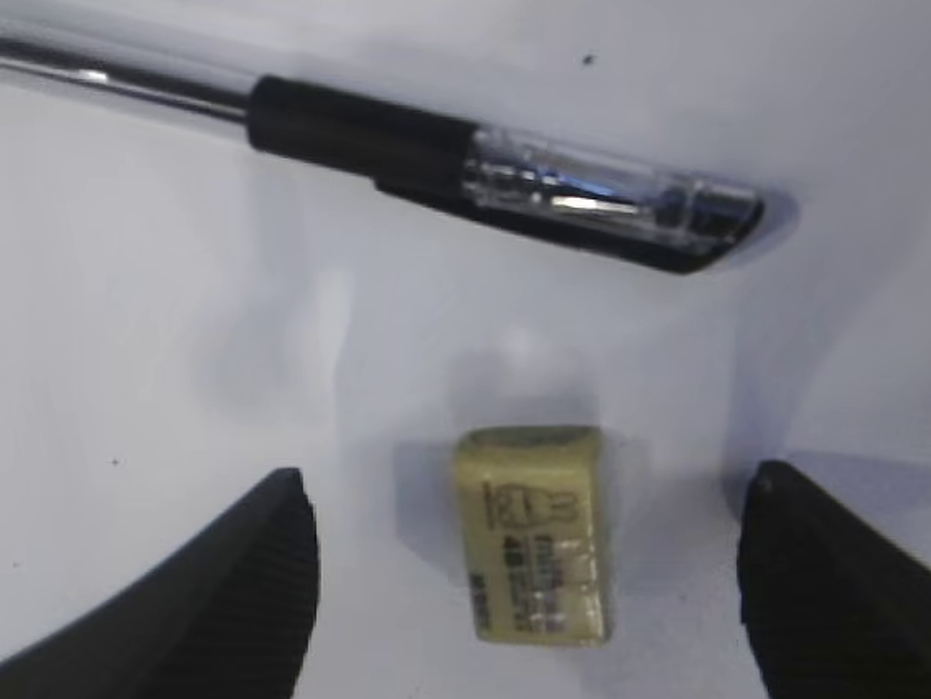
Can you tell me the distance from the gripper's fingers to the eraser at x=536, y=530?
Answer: 0.7 cm
